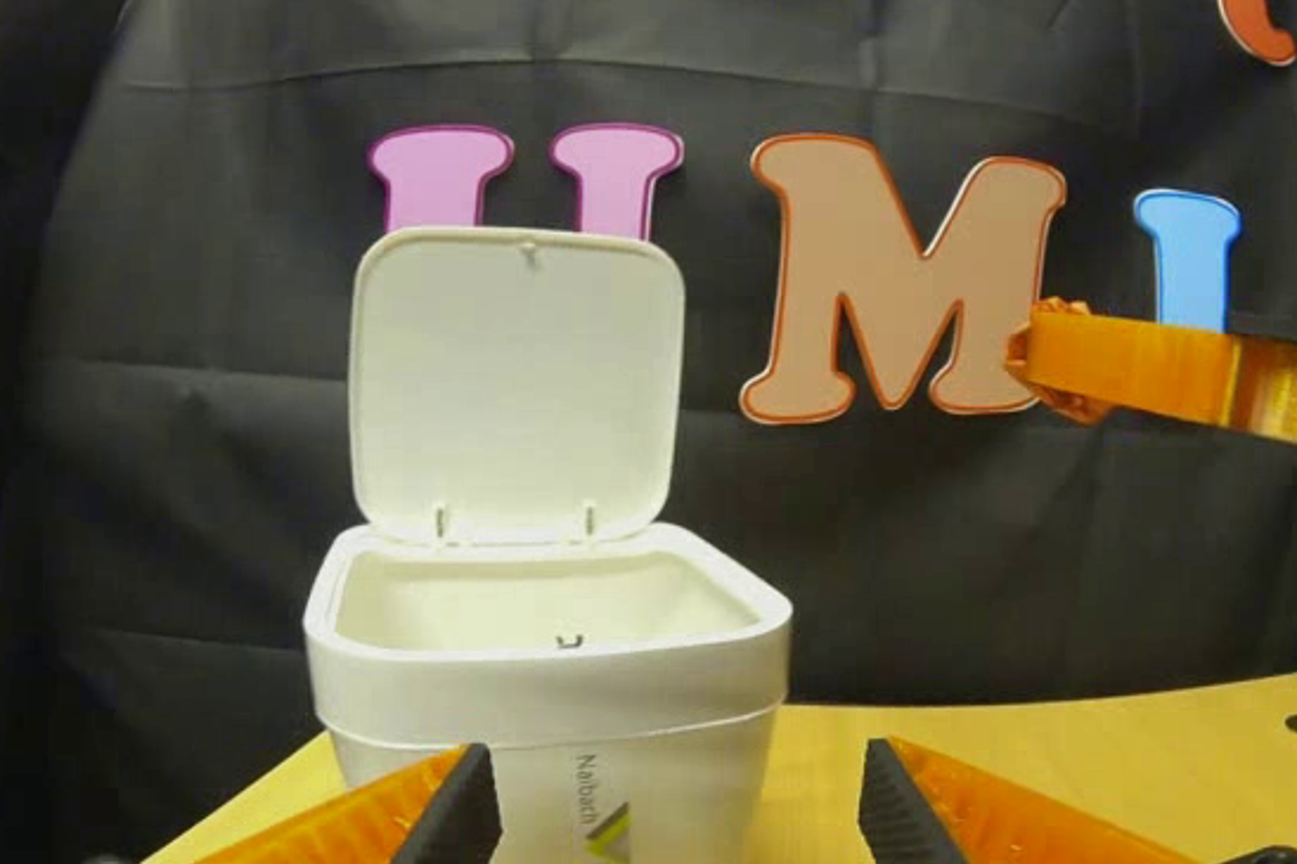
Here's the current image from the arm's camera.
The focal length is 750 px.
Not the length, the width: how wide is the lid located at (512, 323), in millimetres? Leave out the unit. 187
